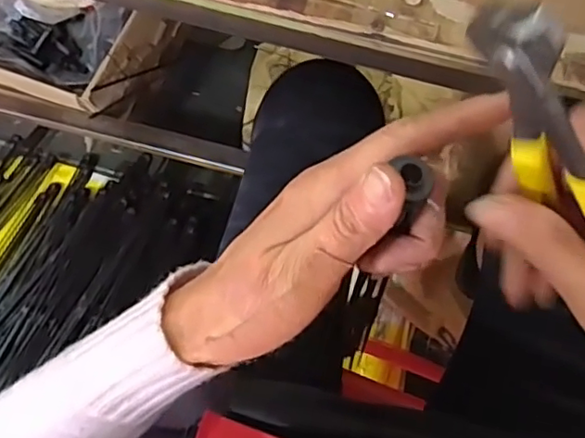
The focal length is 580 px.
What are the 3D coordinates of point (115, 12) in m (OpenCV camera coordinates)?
(-0.286, -0.345, 0.990)

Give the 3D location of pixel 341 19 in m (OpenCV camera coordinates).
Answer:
(0.035, -0.141, 0.397)

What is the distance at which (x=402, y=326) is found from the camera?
3.432 feet

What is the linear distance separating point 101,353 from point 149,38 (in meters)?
0.839

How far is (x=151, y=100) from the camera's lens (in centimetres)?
114.0

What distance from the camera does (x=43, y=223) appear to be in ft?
3.698

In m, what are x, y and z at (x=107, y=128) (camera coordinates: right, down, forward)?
(-0.296, -0.154, 1.005)

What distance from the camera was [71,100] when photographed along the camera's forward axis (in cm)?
99.2

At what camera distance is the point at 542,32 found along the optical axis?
0.501 feet

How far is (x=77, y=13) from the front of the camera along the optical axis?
100.2 cm

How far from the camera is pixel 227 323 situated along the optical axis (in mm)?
242

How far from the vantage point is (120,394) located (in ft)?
0.902

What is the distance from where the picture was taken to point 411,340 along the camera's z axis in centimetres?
103.7
